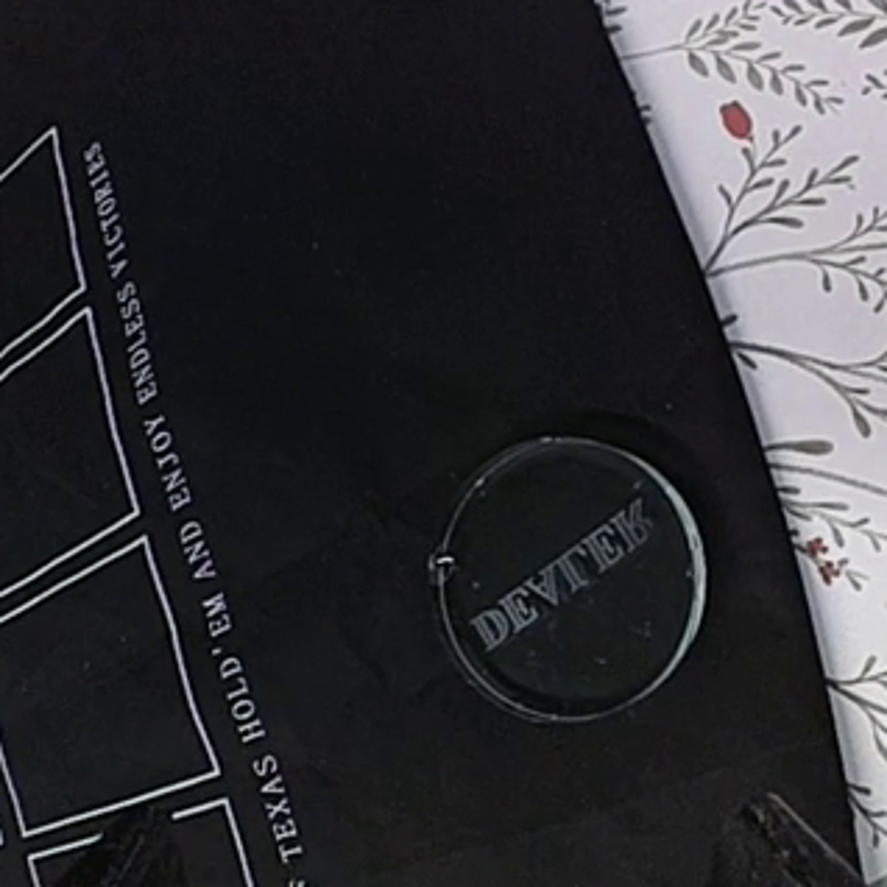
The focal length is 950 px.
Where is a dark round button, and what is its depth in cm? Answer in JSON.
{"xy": [573, 553], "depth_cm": 19.4}
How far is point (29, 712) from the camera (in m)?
0.27
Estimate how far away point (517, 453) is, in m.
0.20
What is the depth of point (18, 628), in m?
0.28
